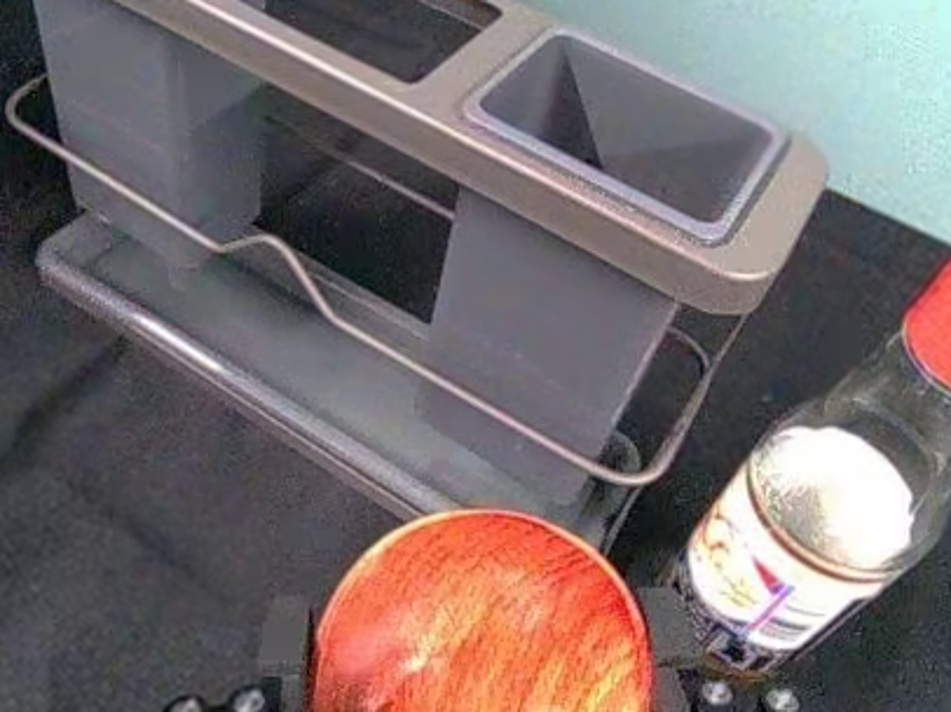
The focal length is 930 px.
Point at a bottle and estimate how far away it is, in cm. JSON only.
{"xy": [837, 502], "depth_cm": 22.4}
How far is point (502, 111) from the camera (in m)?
0.22
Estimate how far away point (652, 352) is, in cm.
22.4
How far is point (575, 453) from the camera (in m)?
0.26
